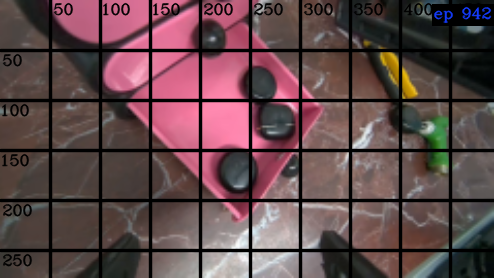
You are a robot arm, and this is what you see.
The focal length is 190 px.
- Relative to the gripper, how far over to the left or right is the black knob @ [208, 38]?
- Left 17 mm
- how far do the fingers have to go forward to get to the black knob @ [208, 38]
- 113 mm
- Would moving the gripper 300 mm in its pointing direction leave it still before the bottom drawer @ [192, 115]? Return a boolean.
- False
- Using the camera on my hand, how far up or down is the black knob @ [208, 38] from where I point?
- Up 81 mm
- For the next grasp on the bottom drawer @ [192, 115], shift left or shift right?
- Left
